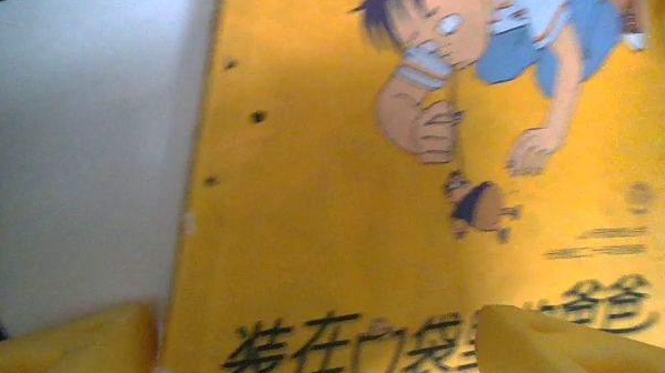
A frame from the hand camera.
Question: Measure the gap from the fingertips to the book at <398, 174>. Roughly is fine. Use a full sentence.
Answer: From the fingertips, the distance to the book at <398, 174> comes to 4 centimetres.

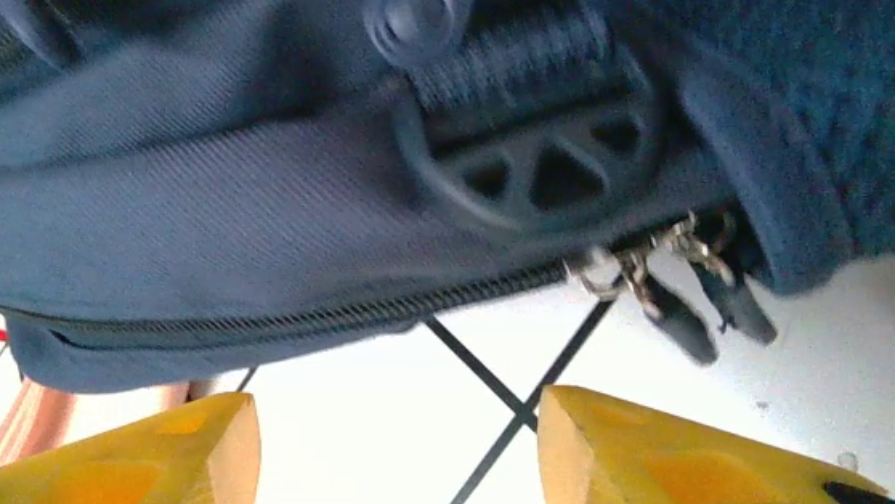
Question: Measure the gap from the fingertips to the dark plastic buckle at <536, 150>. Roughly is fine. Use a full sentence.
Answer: From the fingertips, the distance to the dark plastic buckle at <536, 150> comes to 4 centimetres.

